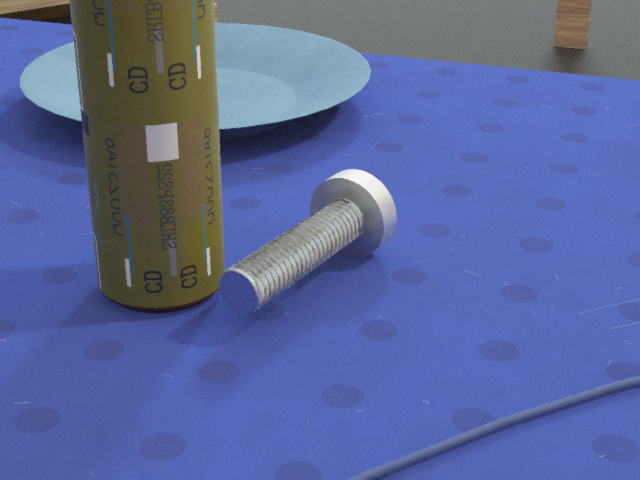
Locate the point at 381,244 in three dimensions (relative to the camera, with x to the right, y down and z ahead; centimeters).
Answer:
(2.7, 0.2, 48.1)

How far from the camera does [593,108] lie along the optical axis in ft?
2.194

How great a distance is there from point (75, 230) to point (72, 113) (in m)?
0.117

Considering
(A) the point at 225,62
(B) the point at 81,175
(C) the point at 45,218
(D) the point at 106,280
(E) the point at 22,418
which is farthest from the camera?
(A) the point at 225,62

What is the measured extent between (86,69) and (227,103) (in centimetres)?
26.1

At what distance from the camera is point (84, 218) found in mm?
527

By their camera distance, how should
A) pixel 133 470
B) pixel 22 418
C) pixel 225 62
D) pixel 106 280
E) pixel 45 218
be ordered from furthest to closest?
pixel 225 62 → pixel 45 218 → pixel 106 280 → pixel 22 418 → pixel 133 470

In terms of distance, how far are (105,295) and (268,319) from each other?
6.8 cm

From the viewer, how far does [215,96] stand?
0.425 metres

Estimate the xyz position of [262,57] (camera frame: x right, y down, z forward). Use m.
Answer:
(-0.038, -0.121, 0.729)

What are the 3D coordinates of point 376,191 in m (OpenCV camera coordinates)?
(0.024, -0.021, 0.474)

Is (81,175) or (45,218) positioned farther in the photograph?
(81,175)

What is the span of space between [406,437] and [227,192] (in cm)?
21.8

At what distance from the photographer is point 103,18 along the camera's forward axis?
0.391m

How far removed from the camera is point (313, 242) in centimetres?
44.9

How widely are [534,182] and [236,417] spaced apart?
0.249m

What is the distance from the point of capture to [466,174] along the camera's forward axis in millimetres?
576

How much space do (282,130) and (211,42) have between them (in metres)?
0.222

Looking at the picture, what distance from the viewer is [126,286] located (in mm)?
439

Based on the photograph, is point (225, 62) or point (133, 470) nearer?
point (133, 470)

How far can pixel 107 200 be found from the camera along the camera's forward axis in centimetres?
42.5

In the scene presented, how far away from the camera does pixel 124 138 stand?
1.343ft

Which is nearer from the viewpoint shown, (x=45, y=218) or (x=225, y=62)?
(x=45, y=218)
